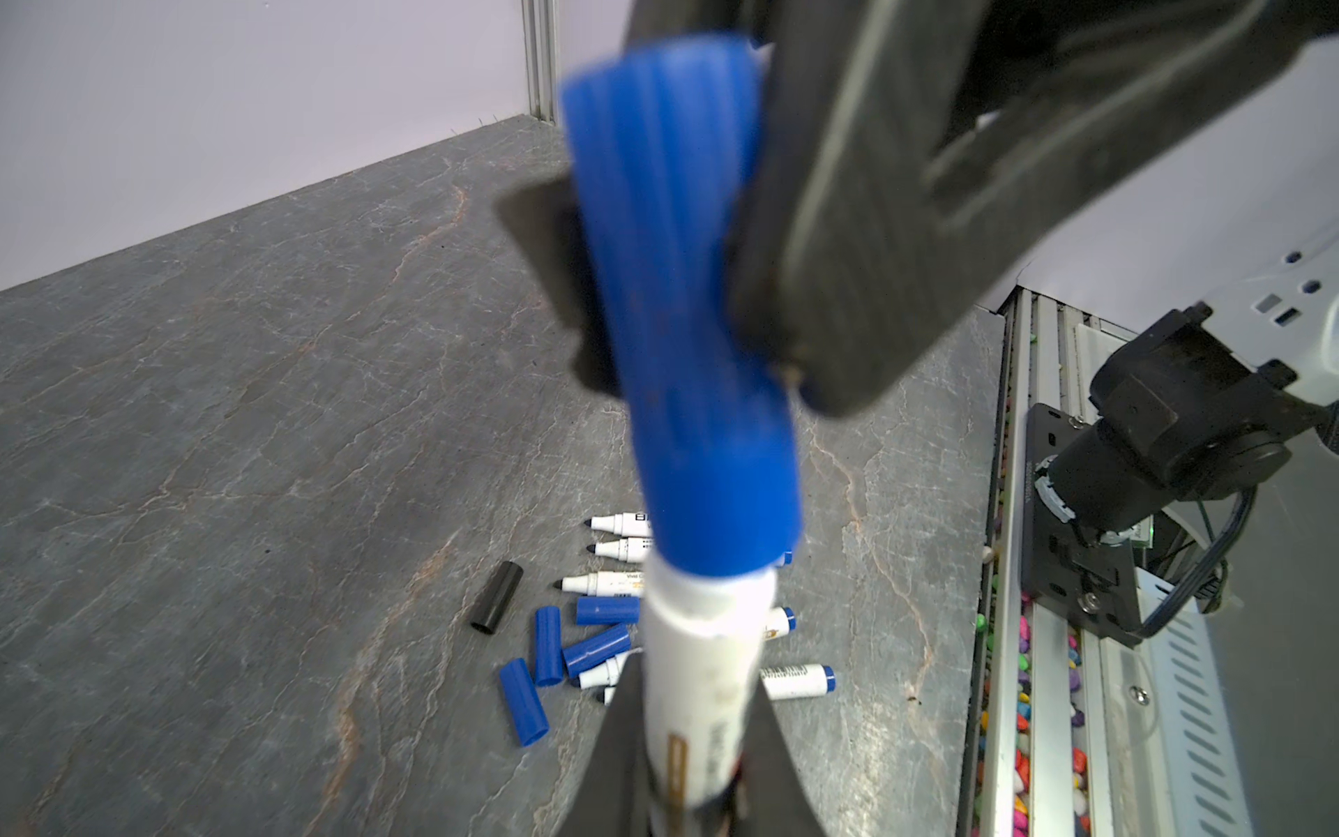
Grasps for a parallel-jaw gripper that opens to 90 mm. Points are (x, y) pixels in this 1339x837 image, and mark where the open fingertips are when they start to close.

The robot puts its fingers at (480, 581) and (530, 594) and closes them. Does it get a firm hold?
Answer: Yes

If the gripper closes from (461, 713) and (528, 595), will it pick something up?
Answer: No

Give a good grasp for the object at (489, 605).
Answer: [[463, 652], [531, 557]]

